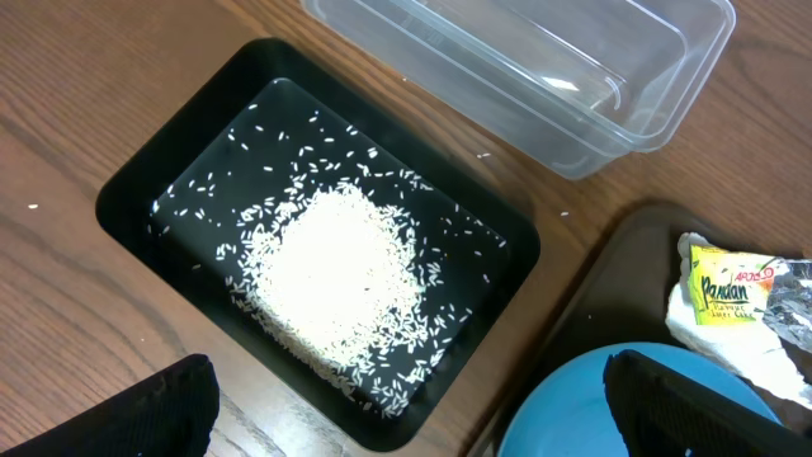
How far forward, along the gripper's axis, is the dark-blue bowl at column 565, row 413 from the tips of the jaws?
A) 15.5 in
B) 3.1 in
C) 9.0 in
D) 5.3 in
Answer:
D
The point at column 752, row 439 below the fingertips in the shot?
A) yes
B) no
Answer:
A
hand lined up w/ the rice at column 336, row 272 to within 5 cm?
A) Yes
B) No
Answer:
B
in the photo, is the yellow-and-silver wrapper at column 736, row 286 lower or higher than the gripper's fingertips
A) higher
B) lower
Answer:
A
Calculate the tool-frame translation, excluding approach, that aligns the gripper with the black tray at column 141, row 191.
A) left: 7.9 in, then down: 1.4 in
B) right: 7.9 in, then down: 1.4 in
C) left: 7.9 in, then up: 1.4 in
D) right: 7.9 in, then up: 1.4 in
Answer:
A
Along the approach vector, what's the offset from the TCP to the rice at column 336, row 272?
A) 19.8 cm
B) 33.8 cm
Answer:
A
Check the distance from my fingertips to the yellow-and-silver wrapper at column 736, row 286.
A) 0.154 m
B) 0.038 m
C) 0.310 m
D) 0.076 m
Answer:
C
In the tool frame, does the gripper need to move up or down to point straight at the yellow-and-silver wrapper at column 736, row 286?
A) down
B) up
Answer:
A
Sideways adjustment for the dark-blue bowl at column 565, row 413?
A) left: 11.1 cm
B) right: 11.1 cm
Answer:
B
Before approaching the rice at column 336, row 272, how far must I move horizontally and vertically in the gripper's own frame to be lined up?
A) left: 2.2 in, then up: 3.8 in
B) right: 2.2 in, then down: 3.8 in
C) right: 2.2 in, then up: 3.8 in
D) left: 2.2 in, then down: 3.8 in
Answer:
D
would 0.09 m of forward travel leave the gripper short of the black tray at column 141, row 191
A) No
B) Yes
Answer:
B
